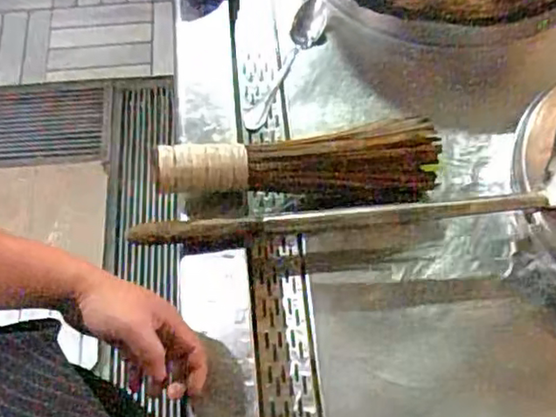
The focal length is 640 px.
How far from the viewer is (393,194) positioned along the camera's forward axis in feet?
2.295

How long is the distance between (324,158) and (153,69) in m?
1.226

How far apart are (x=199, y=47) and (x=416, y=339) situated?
445 millimetres

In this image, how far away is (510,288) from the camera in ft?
2.248

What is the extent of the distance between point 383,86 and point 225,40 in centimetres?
21.7

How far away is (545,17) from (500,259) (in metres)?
0.327

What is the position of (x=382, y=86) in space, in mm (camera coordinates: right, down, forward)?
(134, -159, 857)

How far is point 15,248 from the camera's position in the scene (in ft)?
1.630

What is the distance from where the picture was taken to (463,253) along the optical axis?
0.699m

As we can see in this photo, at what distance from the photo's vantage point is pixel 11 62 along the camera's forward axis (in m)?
1.969

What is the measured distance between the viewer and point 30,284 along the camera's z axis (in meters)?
0.505

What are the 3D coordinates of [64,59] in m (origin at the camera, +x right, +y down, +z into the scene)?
(-0.645, -0.444, 1.891)

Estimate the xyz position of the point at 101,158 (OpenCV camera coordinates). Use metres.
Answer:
(-0.455, -0.126, 1.616)

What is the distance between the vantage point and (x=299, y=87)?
0.804 m

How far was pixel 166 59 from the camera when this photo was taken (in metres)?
1.782

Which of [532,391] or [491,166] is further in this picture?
[491,166]

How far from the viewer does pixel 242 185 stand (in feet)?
2.143

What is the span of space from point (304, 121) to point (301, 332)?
270 mm

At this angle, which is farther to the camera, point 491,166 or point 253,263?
point 491,166

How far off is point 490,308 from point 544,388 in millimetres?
91
